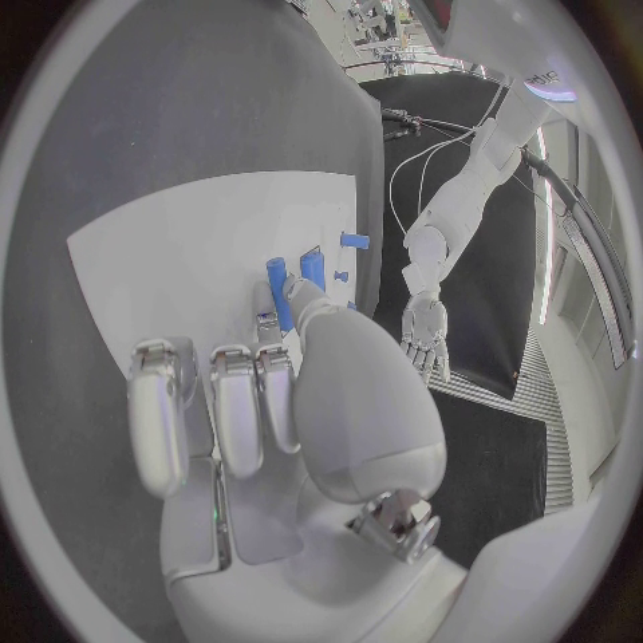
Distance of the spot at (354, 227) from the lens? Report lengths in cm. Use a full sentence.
The spot at (354, 227) has a depth from the camera of 33.8 centimeters.

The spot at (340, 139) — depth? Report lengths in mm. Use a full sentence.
From the viewpoint of this photo, the spot at (340, 139) is 242 millimeters away.

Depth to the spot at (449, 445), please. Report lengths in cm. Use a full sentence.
From the viewpoint of this photo, the spot at (449, 445) is 68.6 centimeters away.

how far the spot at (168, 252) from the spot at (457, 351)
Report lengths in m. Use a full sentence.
The direct distance between the spot at (168, 252) and the spot at (457, 351) works out to 1.290 meters.

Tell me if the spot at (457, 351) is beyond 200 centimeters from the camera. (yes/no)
No

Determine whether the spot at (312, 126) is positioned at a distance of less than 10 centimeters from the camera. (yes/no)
No

